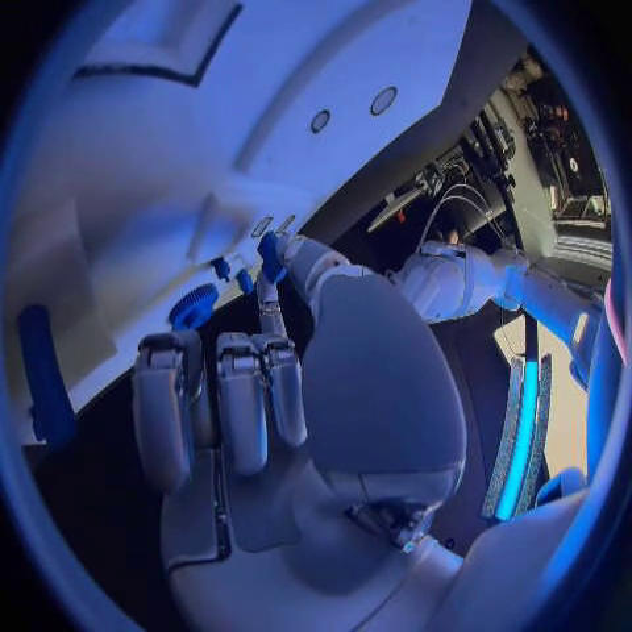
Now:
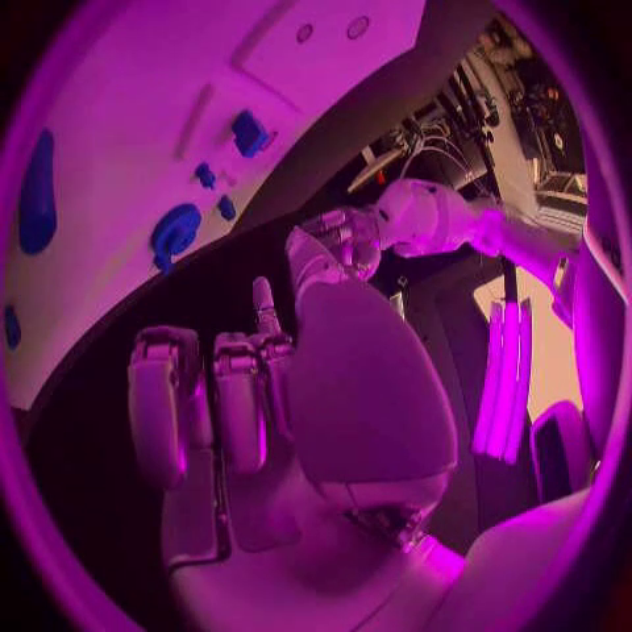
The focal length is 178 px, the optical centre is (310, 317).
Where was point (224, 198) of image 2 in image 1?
[242, 271]
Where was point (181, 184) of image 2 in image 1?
[197, 273]
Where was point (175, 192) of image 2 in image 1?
[192, 280]
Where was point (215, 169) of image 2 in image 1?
[230, 258]
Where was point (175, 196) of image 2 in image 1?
[192, 282]
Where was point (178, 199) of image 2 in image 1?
[195, 283]
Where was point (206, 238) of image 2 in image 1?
[225, 299]
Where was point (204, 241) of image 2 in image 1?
[224, 301]
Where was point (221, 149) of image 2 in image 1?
[236, 241]
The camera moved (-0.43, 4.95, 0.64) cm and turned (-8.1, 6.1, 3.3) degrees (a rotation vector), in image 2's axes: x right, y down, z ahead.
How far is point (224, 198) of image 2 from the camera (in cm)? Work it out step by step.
In image 1: (242, 271)
Lens distortion: too large to triangulate
Estimated depth ≈ 19.2 cm
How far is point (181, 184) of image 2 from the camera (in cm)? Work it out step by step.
In image 1: (197, 273)
Lens distortion: too large to triangulate
Estimated depth ≈ 11.5 cm
